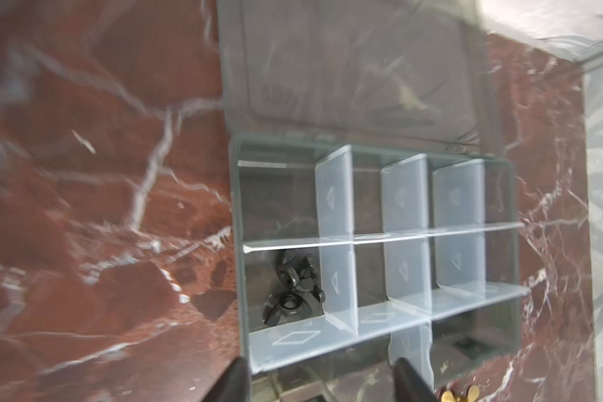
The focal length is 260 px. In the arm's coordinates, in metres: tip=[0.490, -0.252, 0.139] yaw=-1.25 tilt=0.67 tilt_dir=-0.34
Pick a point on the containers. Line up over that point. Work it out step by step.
Containers: at (390, 198)
Where the gripper would land: (252, 303)
Gap right in the picture: about 0.124 m
Gap up in the picture: about 0.085 m
Picture right, in the arm's axes = (cos(yaw), sin(yaw)) = (cos(-1.25), sin(-1.25)) = (0.315, -0.949)
Picture up, in the arm's axes = (-sin(yaw), cos(yaw)) = (0.949, 0.315)
Move = gap right * picture right + gap up * picture up = 0.124 * (0.315, -0.949) + 0.085 * (0.949, 0.315) = (0.120, -0.091) m
New position = tip + move = (0.490, -0.252) + (0.120, -0.091) = (0.610, -0.343) m
Length of the move = sqrt(0.120^2 + (-0.091)^2) = 0.151 m
Lined up before the move (within 0.02 m)? 0.151 >= 0.02, so no
